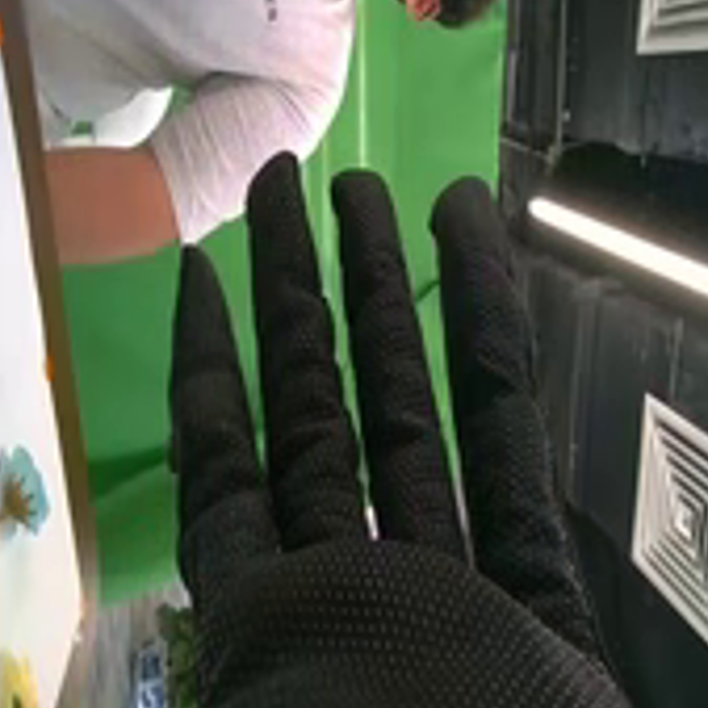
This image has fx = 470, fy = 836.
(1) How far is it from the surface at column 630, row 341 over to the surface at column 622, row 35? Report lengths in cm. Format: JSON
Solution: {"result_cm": 45.7}
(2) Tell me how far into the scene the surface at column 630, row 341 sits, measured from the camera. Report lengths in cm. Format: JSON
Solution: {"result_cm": 127.8}
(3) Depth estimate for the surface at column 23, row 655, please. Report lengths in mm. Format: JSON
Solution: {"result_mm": 345}
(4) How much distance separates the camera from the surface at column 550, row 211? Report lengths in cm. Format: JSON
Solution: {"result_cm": 152.5}
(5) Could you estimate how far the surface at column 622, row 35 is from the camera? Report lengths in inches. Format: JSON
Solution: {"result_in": 48.6}
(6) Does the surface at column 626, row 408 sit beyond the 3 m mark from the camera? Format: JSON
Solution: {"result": false}
